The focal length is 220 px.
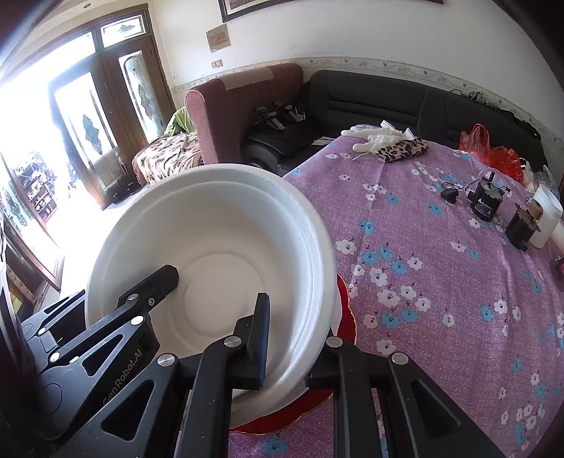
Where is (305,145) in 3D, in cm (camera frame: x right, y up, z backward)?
(17.1, 61.2, -125.6)

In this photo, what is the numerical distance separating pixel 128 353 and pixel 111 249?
0.291 ft

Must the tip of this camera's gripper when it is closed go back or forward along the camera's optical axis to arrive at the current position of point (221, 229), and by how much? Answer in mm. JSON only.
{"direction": "forward", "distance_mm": 26}

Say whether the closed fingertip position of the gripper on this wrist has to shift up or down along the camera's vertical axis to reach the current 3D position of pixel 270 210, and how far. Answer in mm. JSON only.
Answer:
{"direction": "up", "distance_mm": 57}

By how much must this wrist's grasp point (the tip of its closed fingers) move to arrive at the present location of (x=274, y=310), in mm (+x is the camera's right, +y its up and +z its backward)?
(-4, -7, -4)

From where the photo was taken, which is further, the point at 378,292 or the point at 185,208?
the point at 378,292

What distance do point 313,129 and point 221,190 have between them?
1418 millimetres

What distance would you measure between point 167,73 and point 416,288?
348.2 cm

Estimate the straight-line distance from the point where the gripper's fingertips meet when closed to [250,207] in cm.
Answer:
6.4

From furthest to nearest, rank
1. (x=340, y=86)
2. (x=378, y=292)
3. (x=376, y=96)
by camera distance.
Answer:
(x=340, y=86), (x=376, y=96), (x=378, y=292)

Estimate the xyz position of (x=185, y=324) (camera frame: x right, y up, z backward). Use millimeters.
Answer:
(-70, -61, -144)

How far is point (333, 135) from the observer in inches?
52.35

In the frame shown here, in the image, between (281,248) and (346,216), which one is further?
(346,216)

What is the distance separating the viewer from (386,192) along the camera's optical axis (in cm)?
33.9

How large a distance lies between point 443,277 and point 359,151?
33.6 centimetres

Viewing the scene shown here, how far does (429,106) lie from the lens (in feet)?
2.856

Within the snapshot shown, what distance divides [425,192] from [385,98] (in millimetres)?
1157

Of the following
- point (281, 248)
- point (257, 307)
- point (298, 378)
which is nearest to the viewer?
point (298, 378)

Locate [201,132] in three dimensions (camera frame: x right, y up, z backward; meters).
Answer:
(-0.455, 0.652, -1.103)

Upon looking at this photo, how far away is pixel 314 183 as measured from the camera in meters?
0.367

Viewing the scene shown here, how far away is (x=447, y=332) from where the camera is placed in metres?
0.174

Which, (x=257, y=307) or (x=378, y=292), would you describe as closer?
(x=257, y=307)

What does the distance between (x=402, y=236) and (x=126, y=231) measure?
1.041 ft

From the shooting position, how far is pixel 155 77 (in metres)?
1.945

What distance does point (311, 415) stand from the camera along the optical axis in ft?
0.497

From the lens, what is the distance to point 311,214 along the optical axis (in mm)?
107

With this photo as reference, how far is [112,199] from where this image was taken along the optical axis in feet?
7.040
